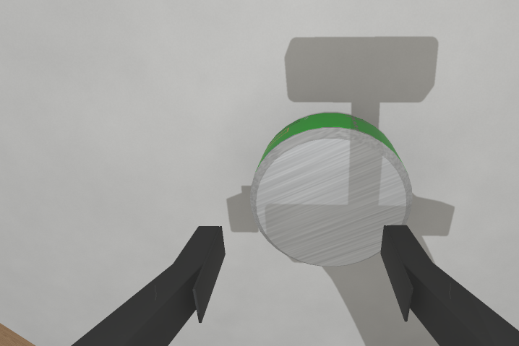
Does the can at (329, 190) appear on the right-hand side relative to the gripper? yes
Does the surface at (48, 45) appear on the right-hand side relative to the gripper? no
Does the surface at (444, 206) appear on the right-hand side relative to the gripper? yes
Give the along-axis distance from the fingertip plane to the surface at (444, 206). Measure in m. Approximately 0.054m.
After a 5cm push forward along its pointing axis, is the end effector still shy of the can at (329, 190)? no
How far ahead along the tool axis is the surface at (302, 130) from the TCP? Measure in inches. About 1.1in along the axis.
